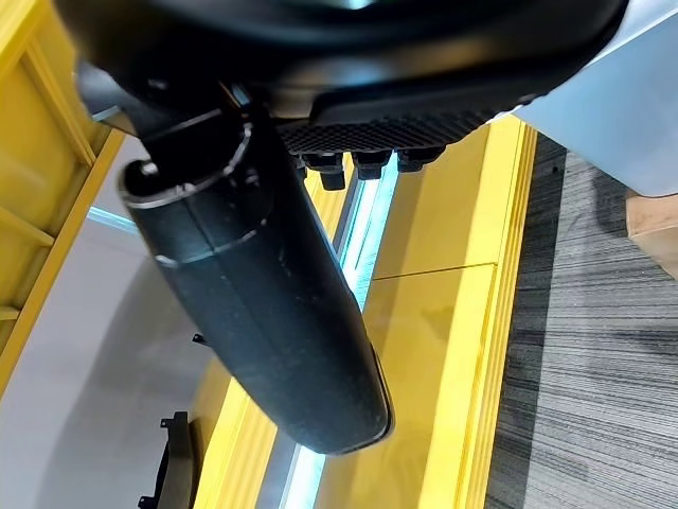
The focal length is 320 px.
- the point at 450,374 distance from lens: 57.2 cm
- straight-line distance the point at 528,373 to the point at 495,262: 27.2 cm
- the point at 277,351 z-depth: 6.8 cm
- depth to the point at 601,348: 57.5 cm
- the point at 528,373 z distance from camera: 66.7 cm
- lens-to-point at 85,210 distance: 62.9 cm
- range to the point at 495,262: 58.1 cm
